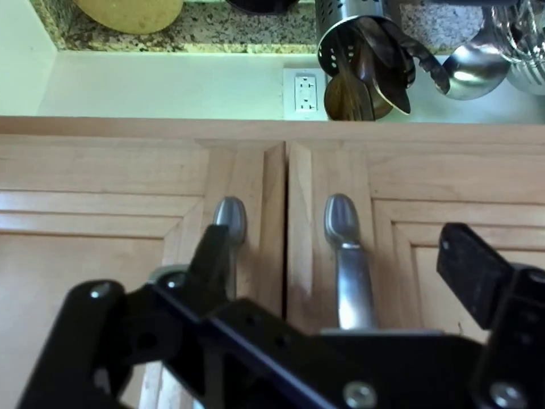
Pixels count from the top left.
Question: What distance is the spot at x=216, y=95 from the camera at?
1) 119.6 cm 2) 65.3 cm
Answer: 2)

Question: Identify the one closer to the camera: the spot at x=31, y=22 or the spot at x=461, y=246.
1) the spot at x=461, y=246 2) the spot at x=31, y=22
Answer: 1)

Question: The spot at x=32, y=108 — depth?
1) 35.9 cm 2) 20.8 cm 3) 62.0 cm 4) 107.3 cm
Answer: 3)

